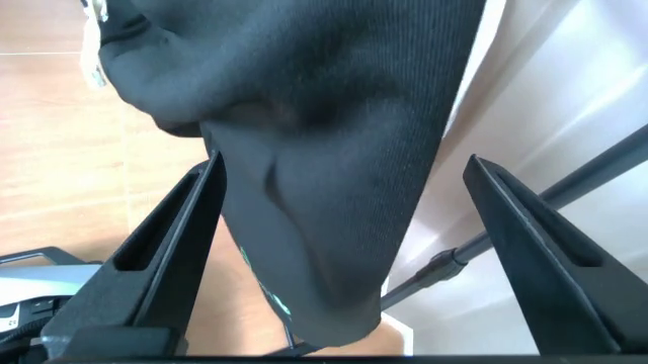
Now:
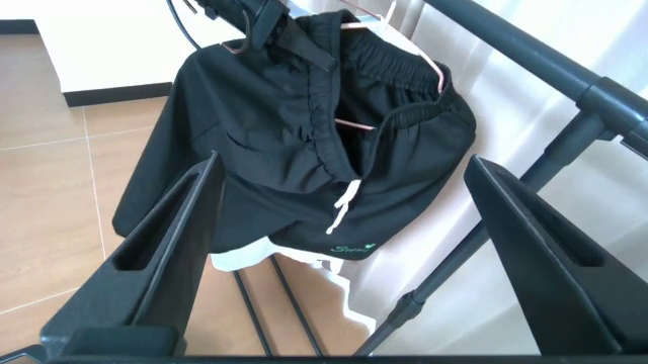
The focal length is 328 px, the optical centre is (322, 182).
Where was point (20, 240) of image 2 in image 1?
[46, 147]
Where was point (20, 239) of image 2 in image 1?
[46, 146]
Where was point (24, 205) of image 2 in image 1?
[51, 113]
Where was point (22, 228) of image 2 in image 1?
[48, 135]
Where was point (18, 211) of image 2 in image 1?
[45, 118]
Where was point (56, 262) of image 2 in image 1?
[79, 173]
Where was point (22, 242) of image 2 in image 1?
[48, 149]
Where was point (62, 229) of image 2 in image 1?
[86, 141]
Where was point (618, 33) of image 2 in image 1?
out of view
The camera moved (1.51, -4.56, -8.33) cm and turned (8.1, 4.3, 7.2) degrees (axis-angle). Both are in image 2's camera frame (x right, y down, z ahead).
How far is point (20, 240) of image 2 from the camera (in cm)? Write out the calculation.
Match in image 1: (46, 147)
Lens distortion: small
Corrected for the turn = (46, 147) rotated by (-8.1, -4.3, -7.2) degrees = (1, 232)
Disparity in x = 1 - 20 = -19 px
Pixels from centre = 1 - 322 = -321 px
Depth = (focal length × move right - pixels from centre × move ahead) / disparity = (328 × 1.51 - (-321) × (-8.33)) / (-19) = (495.28 - 2673.93) / (-19) = -2178.65 / (-19) = 114.7 cm
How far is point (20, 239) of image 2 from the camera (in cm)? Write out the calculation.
Match in image 1: (46, 146)
Lens distortion: small
Corrected for the turn = (46, 146) rotated by (-8.1, -4.3, -7.2) degrees = (1, 231)
Disparity in x = 1 - 20 = -19 px
Pixels from centre = 1 - 322 = -321 px
Depth = (focal length × move right - pixels from centre × move ahead) / disparity = (328 × 1.51 - (-321) × (-8.33)) / (-19) = (495.28 - 2673.93) / (-19) = -2178.65 / (-19) = 114.7 cm
